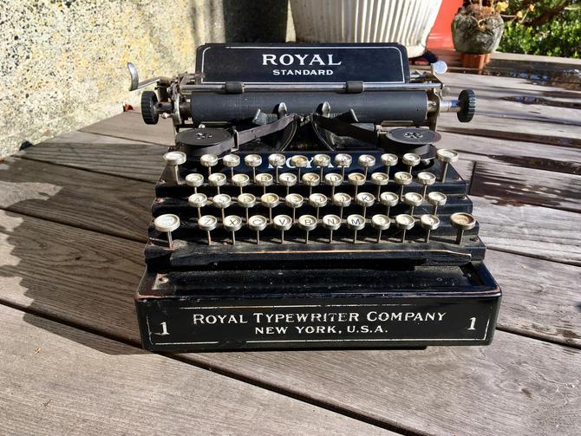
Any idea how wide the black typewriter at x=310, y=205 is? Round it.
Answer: approximately 35cm
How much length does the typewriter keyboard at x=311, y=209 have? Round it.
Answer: approximately 28cm
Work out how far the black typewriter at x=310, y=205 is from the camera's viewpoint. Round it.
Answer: approximately 67cm
